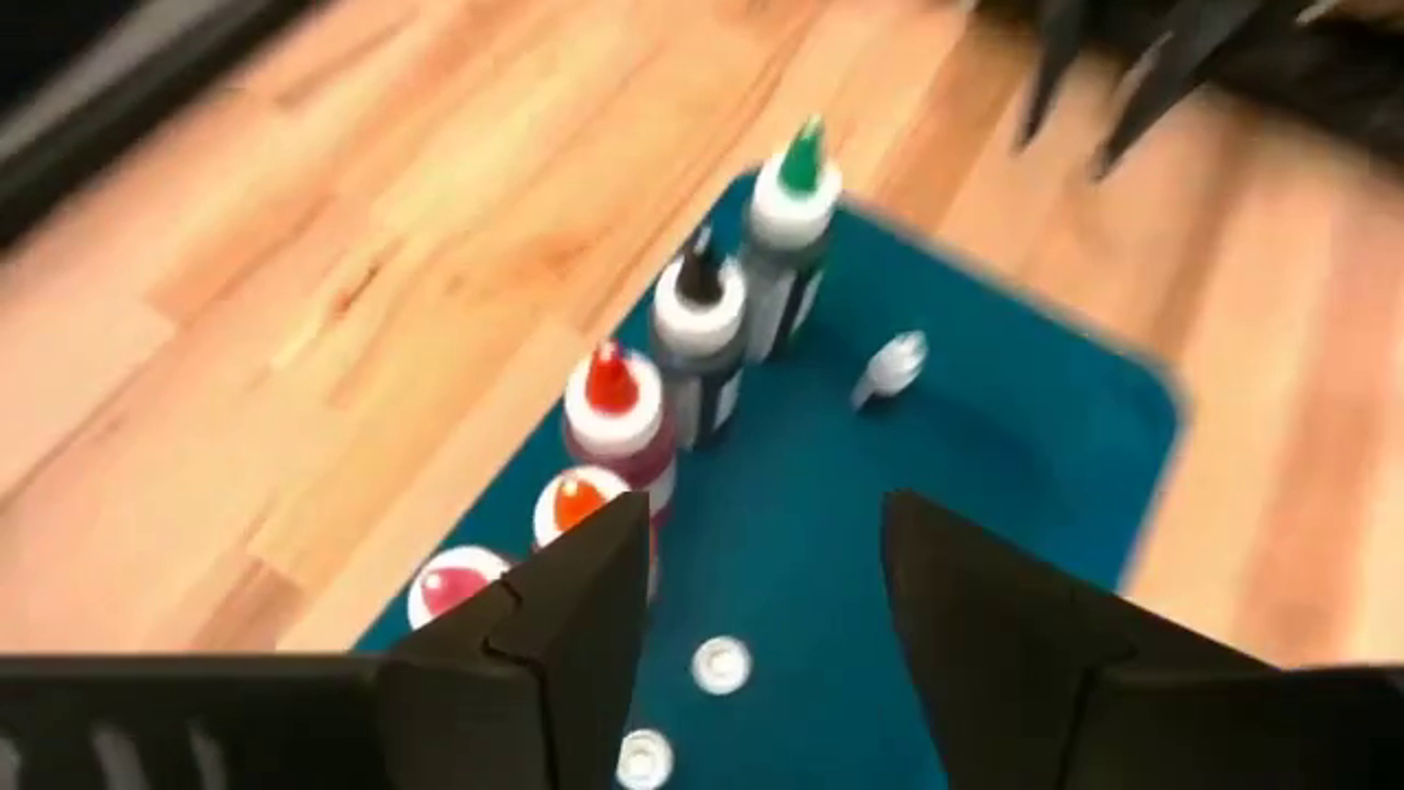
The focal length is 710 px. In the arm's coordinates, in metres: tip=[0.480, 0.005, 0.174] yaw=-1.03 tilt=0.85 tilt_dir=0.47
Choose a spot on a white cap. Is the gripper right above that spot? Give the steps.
White cap: at (725, 657)
Spot straight below the gripper: (697, 677)
Error right in the image ≈ 0.010 m
Error up in the image ≈ 0.007 m
Image right, in the arm's axes = (cos(yaw), sin(yaw)) = (cos(-1.03), sin(-1.03)) = (0.515, -0.857)
Image up, in the arm's axes = (-sin(yaw), cos(yaw)) = (0.857, 0.515)
Move = error right × image right + error up × image up = 0.010 × (0.515, -0.857) + 0.007 × (0.857, 0.515) = (0.011, -0.005) m
New position = tip + move = (0.480, 0.005) + (0.011, -0.005) = (0.491, 0.000) m
Length of the move = √(0.011² + (-0.005)²) = 0.012 m
Lined up (within 0.02 m)? 0.012 < 0.02, so yes
